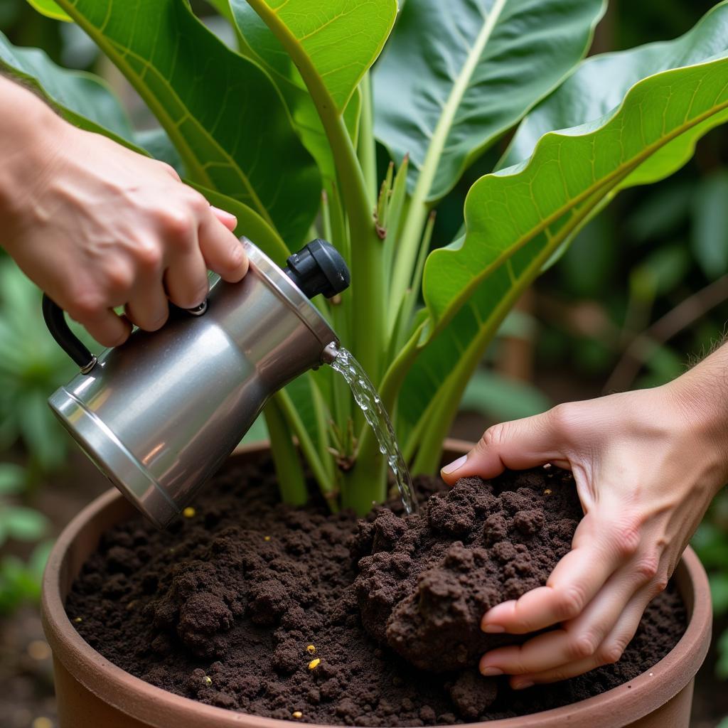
> Could you tell me the width of the black spout cap at (318,269) (centimeters)?
3.6 cm
> Estimate the true distance between the black spout cap at (318,269) and the metal watering can at (195,377). Give it in centimeters.
9.0 cm
> Work out how far the black handle grip at (66,335) is from the camera's viewpoint. Give it in centimeters.
68.9 cm
